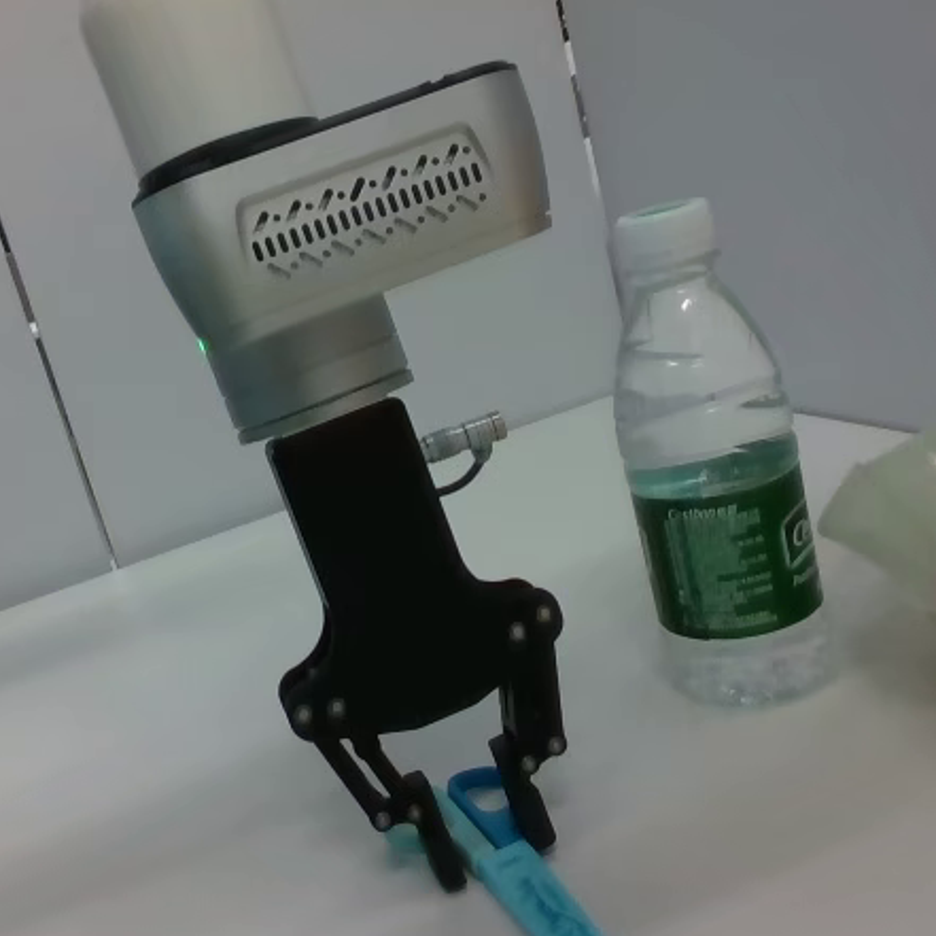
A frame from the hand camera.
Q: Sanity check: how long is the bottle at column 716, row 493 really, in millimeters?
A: 178 millimeters
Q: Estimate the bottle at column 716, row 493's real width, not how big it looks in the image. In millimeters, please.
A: 59 millimeters
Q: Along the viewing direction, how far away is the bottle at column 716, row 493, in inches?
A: 17.3 inches
